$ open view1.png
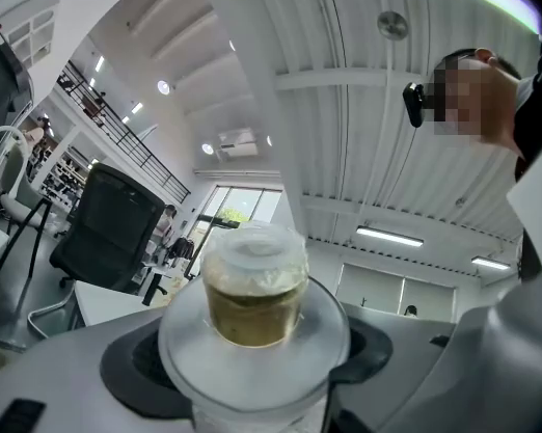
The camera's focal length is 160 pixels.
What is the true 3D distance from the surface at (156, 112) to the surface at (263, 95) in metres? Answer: 5.16 m
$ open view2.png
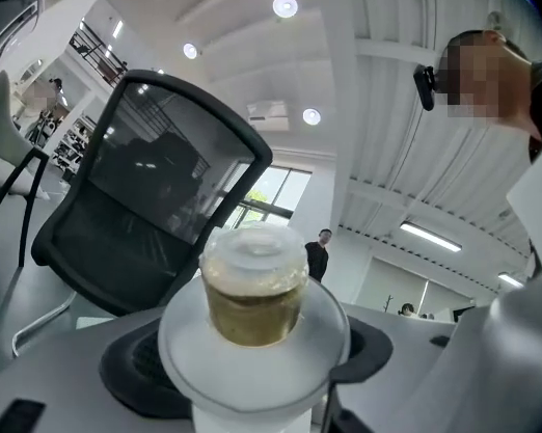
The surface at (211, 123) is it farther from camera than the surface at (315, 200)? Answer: no
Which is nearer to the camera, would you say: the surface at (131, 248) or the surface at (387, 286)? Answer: the surface at (131, 248)
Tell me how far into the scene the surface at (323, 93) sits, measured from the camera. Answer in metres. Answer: 3.45 m
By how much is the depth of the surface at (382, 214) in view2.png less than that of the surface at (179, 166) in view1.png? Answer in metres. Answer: 2.84 m
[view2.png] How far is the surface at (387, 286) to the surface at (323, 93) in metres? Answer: 4.86 m
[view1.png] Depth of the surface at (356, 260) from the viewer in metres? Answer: 3.60 m
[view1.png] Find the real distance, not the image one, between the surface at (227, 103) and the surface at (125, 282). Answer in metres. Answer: 5.55 m
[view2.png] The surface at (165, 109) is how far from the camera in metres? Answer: 0.27 m
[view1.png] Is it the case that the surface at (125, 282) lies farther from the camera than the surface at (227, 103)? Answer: no
